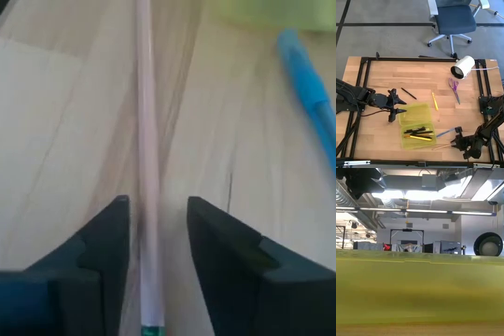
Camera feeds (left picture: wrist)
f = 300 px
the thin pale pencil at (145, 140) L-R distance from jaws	Left by 4 millimeters
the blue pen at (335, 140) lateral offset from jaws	Right by 72 millimeters
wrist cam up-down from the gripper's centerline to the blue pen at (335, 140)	Up by 24 millimeters
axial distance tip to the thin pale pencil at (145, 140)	18 millimeters
